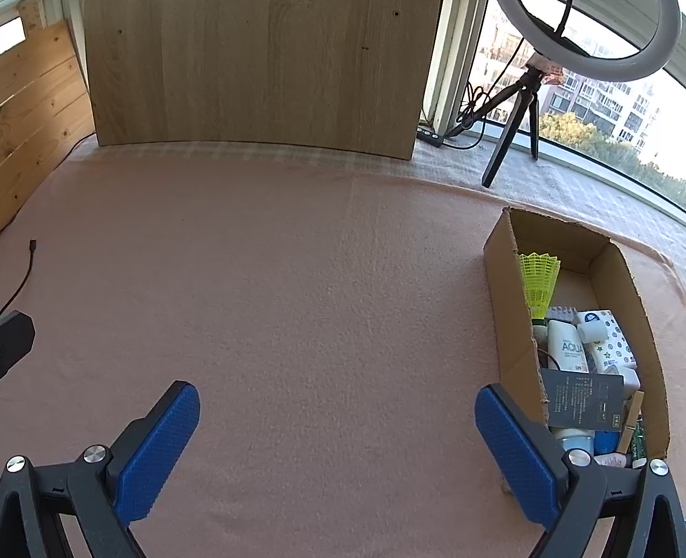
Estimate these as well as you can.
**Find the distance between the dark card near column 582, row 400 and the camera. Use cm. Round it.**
20 centimetres from the camera.

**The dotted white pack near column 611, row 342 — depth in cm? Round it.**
24 centimetres.

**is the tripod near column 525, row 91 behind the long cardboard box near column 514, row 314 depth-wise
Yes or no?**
Yes

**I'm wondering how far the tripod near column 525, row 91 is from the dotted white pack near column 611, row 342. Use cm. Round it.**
I get 35 centimetres.

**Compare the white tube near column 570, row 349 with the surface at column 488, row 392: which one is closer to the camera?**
The surface at column 488, row 392 is closer.

